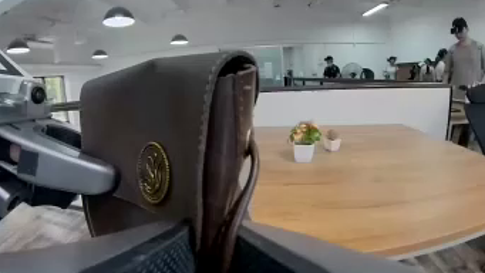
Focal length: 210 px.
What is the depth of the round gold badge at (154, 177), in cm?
11.7
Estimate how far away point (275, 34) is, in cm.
577.3
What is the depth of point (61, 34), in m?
4.62
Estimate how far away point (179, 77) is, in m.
0.11
